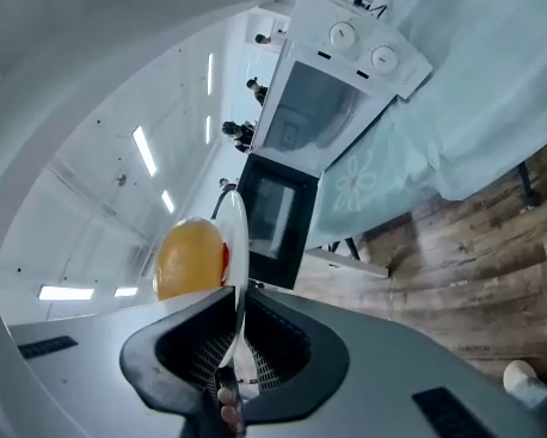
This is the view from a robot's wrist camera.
distance from camera to the spot at (362,87)? Answer: 28.7 centimeters
What depth does the camera see the door at? Answer N/A if you can't see it. Answer: 52.4 centimeters
Locate the microwave with one point. Answer N/A if you can't see it. Answer: (325,96)
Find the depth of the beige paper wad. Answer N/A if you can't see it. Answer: N/A
